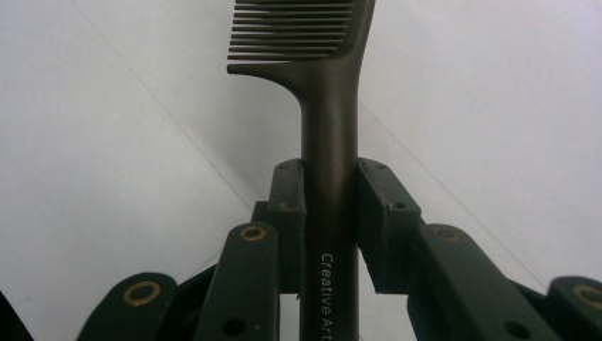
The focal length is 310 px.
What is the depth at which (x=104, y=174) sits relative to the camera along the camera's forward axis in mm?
160

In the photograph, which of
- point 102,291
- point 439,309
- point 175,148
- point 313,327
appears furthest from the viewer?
point 175,148

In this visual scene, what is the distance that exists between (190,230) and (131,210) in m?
0.032

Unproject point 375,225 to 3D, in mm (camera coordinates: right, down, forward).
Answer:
(19, 14, 77)

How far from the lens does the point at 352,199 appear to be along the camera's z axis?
90mm

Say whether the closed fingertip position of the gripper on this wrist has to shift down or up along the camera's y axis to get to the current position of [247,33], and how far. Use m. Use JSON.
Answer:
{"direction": "up", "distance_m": 0.046}

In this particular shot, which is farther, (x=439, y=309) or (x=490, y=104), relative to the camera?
(x=490, y=104)

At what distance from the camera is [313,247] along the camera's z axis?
0.087 meters

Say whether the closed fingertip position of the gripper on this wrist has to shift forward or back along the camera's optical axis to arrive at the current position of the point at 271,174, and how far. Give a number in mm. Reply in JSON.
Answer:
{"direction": "forward", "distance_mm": 58}

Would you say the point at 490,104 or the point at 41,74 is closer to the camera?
the point at 41,74

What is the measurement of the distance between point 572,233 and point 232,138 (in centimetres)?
20.7

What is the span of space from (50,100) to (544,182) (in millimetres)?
293

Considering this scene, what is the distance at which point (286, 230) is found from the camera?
7.2 centimetres

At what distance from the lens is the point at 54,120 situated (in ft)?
0.543

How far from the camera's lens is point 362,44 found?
89 mm

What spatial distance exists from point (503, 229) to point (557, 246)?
33 mm

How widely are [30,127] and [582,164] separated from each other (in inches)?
12.88

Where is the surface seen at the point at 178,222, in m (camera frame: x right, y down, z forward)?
(-0.063, 0.027, 0.158)

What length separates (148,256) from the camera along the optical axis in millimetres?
151

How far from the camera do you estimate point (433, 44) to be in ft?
0.697

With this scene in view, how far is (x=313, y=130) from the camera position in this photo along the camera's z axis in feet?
0.292

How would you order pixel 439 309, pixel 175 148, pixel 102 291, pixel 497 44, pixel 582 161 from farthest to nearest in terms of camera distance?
pixel 497 44 > pixel 582 161 > pixel 175 148 > pixel 102 291 > pixel 439 309

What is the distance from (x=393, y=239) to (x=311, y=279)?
0.027 meters

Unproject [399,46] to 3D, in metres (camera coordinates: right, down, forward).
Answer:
(0.067, -0.084, 0.209)

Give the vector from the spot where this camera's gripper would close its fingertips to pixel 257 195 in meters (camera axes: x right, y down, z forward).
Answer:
(-0.032, 0.007, 0.054)

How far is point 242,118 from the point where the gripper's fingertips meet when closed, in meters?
0.087

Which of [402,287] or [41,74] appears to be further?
[41,74]
